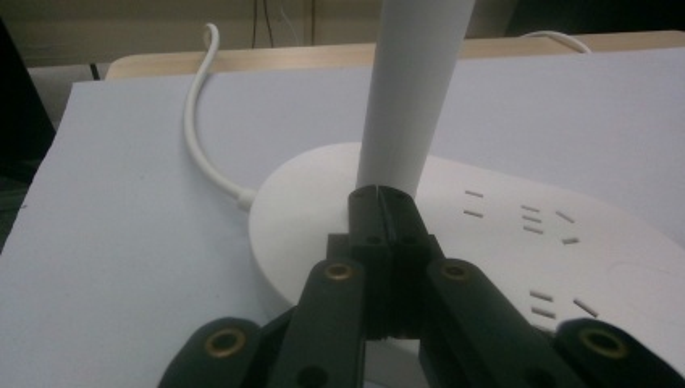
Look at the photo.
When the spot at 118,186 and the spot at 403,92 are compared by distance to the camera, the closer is the spot at 403,92.
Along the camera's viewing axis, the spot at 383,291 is 8 cm out.
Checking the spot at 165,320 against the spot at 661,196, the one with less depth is the spot at 165,320.
